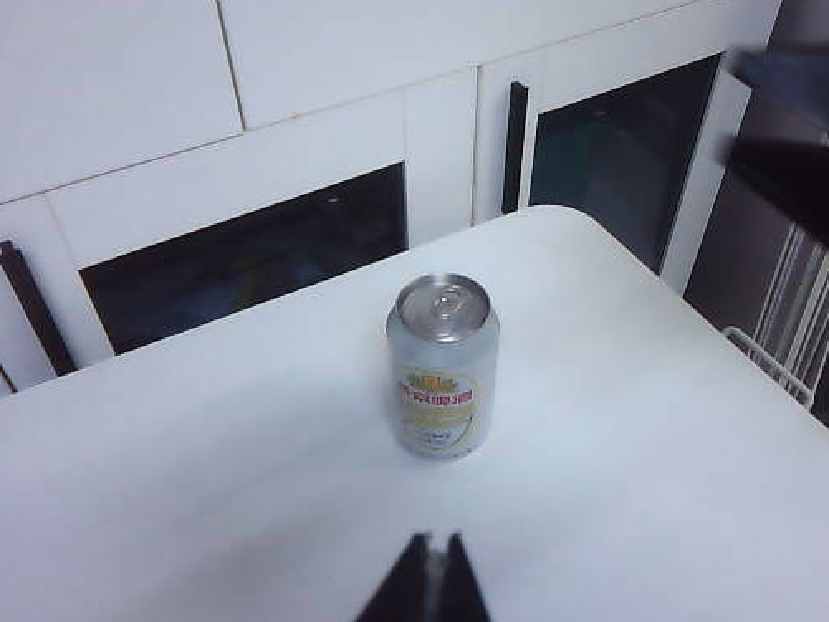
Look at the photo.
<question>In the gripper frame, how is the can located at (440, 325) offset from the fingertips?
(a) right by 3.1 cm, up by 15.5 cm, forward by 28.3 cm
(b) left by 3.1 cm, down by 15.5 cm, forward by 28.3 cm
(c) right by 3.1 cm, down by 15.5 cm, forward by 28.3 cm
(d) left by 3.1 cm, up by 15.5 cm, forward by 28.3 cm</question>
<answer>(b)</answer>
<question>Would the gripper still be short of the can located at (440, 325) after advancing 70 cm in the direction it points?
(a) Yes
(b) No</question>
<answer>(b)</answer>
